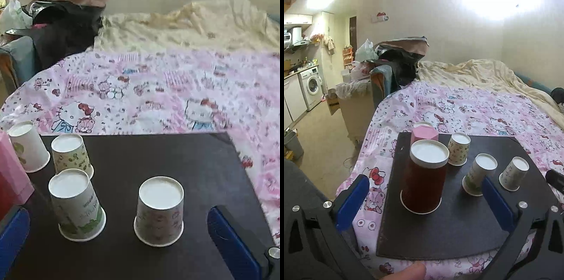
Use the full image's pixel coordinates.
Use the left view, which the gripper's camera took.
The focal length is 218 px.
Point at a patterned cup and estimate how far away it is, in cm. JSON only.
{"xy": [73, 155], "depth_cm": 33.0}
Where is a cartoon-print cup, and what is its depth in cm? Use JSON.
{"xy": [159, 211], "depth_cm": 22.7}
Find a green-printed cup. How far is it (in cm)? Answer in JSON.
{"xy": [77, 204], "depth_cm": 24.5}
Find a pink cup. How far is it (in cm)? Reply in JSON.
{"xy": [5, 165], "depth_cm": 28.8}
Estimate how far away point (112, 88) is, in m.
0.657
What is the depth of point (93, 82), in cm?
68.5
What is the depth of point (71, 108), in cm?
56.0
